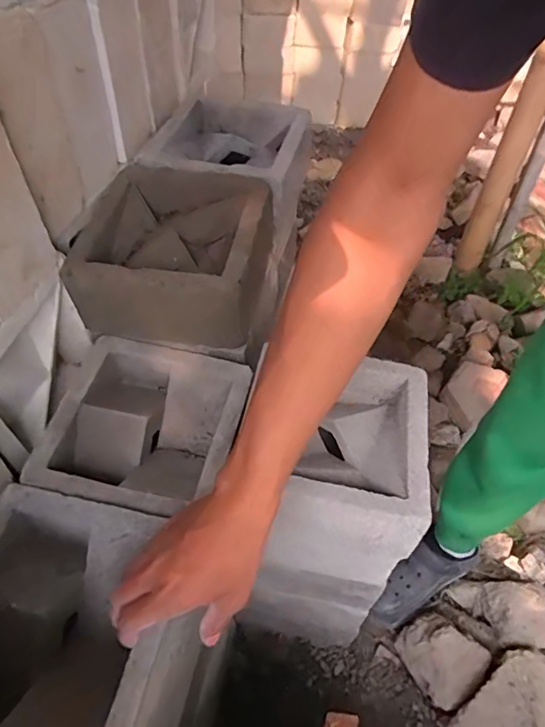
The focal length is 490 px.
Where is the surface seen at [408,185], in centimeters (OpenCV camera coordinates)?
(8.0, -10.5, 28.9)

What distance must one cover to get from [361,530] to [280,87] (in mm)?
1939

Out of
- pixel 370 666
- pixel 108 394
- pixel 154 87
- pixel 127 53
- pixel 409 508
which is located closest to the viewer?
pixel 409 508

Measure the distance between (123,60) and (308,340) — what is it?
53.3 cm

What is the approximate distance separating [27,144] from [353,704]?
2.943 feet

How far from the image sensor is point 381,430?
577 mm

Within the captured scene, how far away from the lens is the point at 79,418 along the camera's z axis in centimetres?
55.4

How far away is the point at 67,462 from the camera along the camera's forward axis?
1.786ft

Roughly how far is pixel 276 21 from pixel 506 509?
6.011 ft

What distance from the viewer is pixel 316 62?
1.970m

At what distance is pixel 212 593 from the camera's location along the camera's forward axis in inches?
14.60

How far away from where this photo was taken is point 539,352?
1.722 feet

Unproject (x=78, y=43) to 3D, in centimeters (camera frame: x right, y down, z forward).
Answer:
(-21.2, -34.9, 54.2)

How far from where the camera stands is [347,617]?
0.723 metres

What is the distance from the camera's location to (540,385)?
52.3 centimetres

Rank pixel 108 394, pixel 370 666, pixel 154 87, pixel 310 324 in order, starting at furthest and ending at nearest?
pixel 370 666
pixel 154 87
pixel 108 394
pixel 310 324

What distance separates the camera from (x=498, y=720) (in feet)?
2.428

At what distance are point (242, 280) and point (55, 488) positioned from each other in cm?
28.1

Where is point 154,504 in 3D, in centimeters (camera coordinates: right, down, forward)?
(-11.5, 13.8, 48.7)

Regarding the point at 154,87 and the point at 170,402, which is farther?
the point at 154,87

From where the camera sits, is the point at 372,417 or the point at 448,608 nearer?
the point at 372,417

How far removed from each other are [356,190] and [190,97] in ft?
2.282

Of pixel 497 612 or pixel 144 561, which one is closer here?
pixel 144 561
